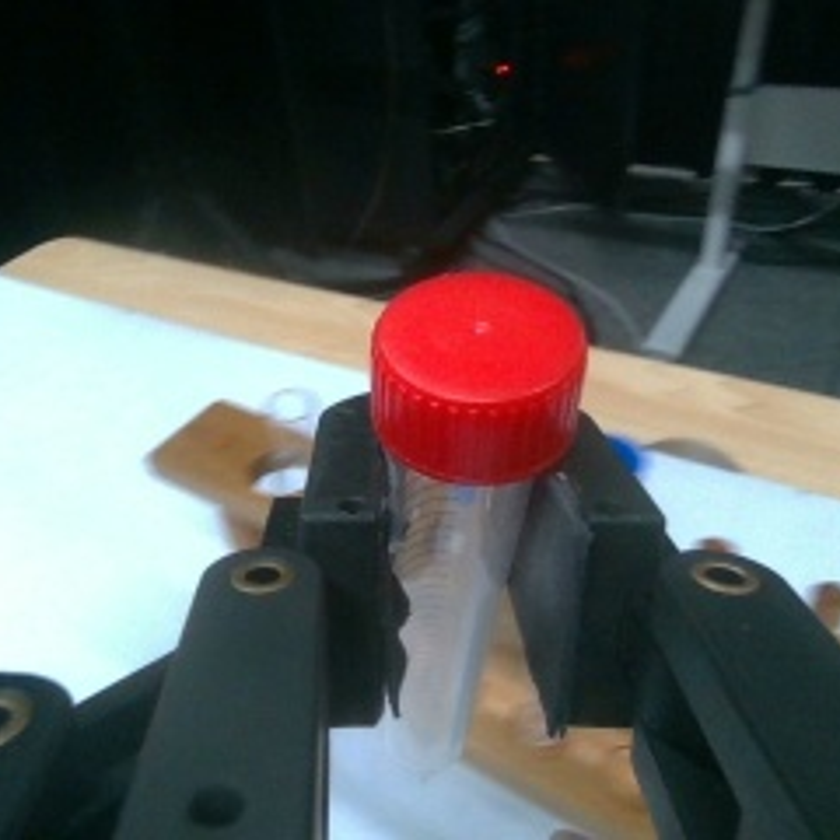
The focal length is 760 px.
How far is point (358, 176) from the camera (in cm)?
155.4
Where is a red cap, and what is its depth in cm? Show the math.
Position in the image: (481, 337)
Endpoints: (479, 274), (479, 481)
Size in pixels = 481 - 274 = 207 px
Real size ≈ 2.0 cm
Distance = focal length · real size / size in pixels = 760 · 2.0 / 207 = 7.3 cm
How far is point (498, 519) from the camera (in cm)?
7.8
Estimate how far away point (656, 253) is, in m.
1.765
